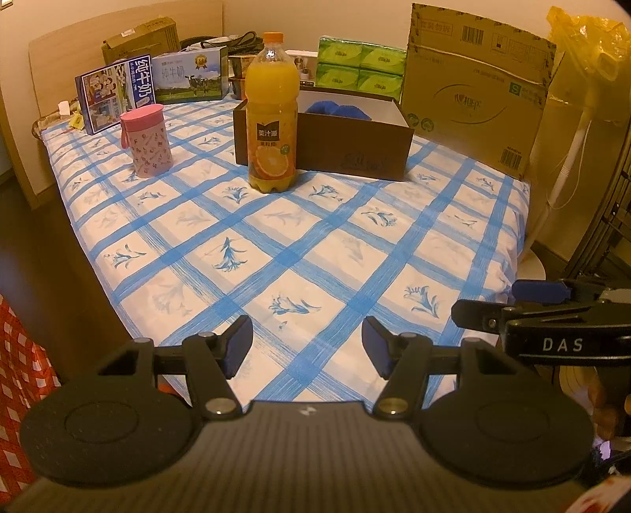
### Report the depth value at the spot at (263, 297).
0.341 meters

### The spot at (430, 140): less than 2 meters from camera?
Yes

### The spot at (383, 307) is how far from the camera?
0.340 meters

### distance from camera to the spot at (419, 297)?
0.352 meters

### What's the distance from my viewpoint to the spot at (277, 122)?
0.425 meters

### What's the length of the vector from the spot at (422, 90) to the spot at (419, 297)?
0.631 meters

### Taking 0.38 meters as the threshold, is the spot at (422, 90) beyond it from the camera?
Yes

